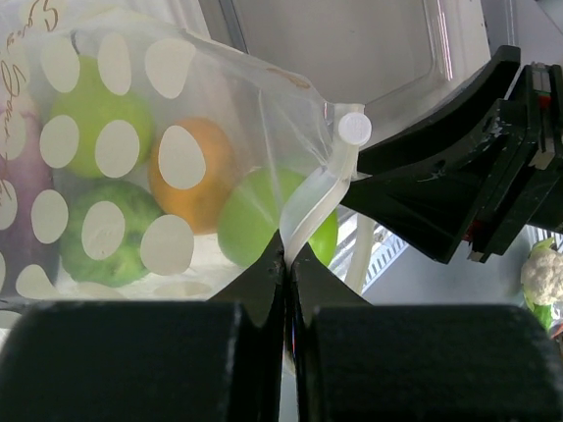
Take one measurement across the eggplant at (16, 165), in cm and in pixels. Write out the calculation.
True size ≈ 17.0 cm
Endpoints: (16, 72), (16, 311)
Apparent size = 311 - 72 = 239 px
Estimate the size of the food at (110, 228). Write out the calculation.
True size ≈ 6.6 cm
Endpoints: (97, 282), (123, 181)
Apparent size = √((123 - 97)² + (282 - 181)²) = 104 px
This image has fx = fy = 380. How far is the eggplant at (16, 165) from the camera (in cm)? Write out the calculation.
Depth = focal length · true size / apparent size = 380 · 17.0 / 239 = 27.0 cm
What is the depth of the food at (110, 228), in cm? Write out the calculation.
Depth = focal length · true size / apparent size = 380 · 6.6 / 104 = 24.1 cm
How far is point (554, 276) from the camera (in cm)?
74.4
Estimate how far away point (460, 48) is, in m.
0.578
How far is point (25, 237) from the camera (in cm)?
26.6
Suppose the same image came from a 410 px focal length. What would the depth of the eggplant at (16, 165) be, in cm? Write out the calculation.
Depth = focal length · true size / apparent size = 410 · 17.0 / 239 = 29.2 cm
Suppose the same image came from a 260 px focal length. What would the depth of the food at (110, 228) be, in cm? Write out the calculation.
Depth = focal length · true size / apparent size = 260 · 6.6 / 104 = 16.5 cm
